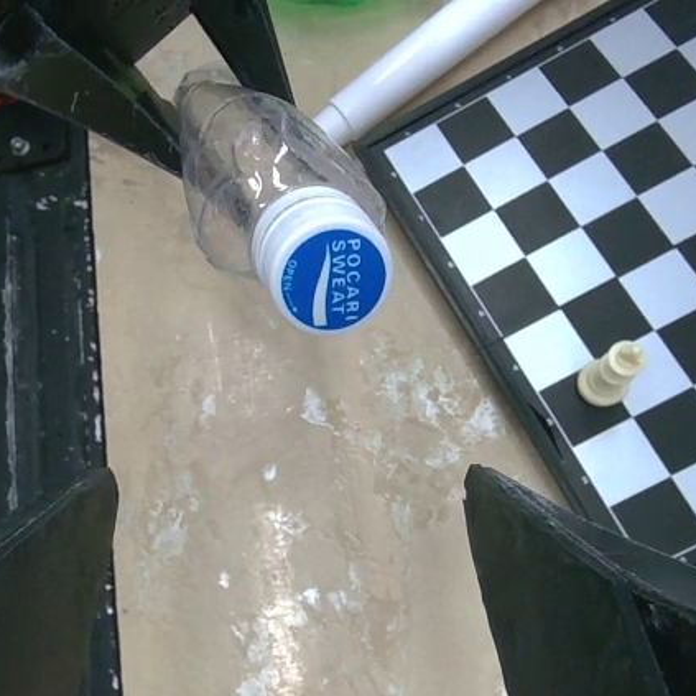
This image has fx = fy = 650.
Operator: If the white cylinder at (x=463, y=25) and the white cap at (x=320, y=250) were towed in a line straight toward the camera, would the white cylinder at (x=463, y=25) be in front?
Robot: No
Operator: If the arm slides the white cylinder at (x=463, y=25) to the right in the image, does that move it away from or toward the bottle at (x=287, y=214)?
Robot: Away from
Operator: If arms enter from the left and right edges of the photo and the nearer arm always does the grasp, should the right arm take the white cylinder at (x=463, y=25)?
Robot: Yes
